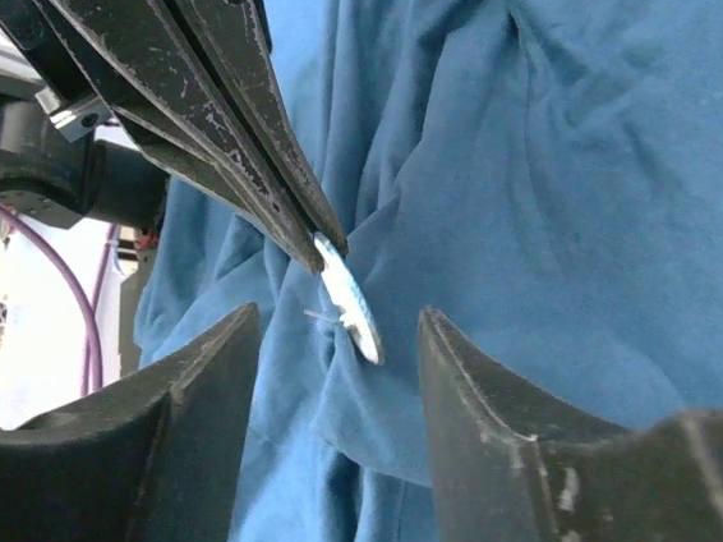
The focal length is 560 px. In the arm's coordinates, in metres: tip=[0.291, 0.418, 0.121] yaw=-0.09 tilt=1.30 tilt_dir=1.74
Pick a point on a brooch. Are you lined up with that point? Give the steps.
Brooch: at (353, 302)
Going straight down, the gripper lands at: (360, 325)
Offset right in the image ≈ -0.001 m
Offset up in the image ≈ 0.007 m
Image right, in the arm's axes = (cos(yaw), sin(yaw)) = (cos(-0.09), sin(-0.09)) = (0.996, -0.090)
Image up, in the arm's axes = (-sin(yaw), cos(yaw)) = (0.090, 0.996)
Move = offset right * image right + offset up * image up = -0.001 * (0.996, -0.090) + 0.007 * (0.090, 0.996) = (0.000, 0.007) m
Goal = tip + move = (0.291, 0.418) + (0.000, 0.007) = (0.291, 0.425) m
Distance to move = sqrt(0.000^2 + 0.007^2) = 0.007 m
Lined up (within 0.02 m)? 0.007 < 0.02, so yes
